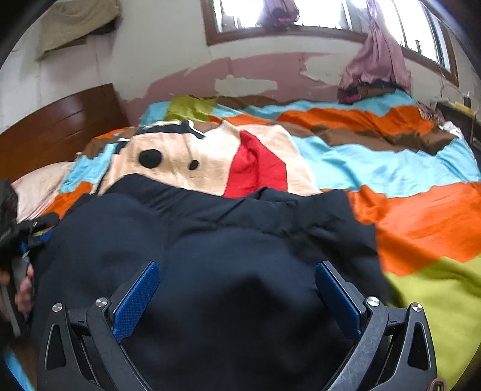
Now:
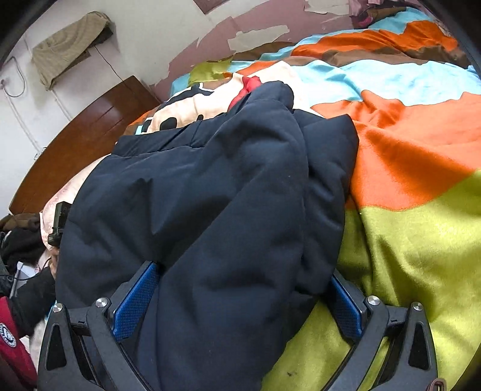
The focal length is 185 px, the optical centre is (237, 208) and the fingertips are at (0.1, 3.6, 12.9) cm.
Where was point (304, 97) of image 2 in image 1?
[312, 178]
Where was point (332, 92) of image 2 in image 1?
[334, 177]
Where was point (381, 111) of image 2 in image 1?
[377, 207]
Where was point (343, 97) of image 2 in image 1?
[344, 186]
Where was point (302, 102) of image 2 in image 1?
[311, 183]
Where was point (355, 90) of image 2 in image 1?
[354, 181]
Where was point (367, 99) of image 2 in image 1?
[366, 194]
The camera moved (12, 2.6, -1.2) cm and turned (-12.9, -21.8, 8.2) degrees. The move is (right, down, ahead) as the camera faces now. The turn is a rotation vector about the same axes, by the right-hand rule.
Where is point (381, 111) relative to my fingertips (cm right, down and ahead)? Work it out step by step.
Match in image 1: (377, 207)
Lens distortion: too large to triangulate
Depth ≈ 13.2 cm
Right of the camera ≈ 15.6 cm
Down from the camera ≈ -10.5 cm
Offset = (right, down, depth) − fingertips = (15.6, -10.5, 13.2) − (0.1, 3.6, 12.9) = (15.5, -14.1, 0.3) cm
Would closing now pinch that exact spot? no
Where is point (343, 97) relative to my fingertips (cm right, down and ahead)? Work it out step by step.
Match in image 1: (344, 186)
Lens distortion: large, but it has little effect on this depth
Corrected for the turn = (344, 186) rotated by (12.9, 21.8, -8.2) degrees = (478, 92)
Parallax in x = 478 − 343 = 135 px
Pixels from centre = 478 − 237 = 241 px
Depth = (focal length × move right − pixels from centre × move ahead) ÷ parallax = (185 × 12 − 241 × (-1.2)) ÷ 135 = (2220 − (-289.2)) ÷ 135 = 2509.2 ÷ 135 = 18.6 cm
Right of the camera ≈ 14.4 cm
Down from the camera ≈ -15.1 cm
Offset = (right, down, depth) − fingertips = (14.4, -15.1, 18.6) − (0.1, 3.6, 12.9) = (14.3, -18.7, 5.7) cm
Would closing now pinch that exact spot? no
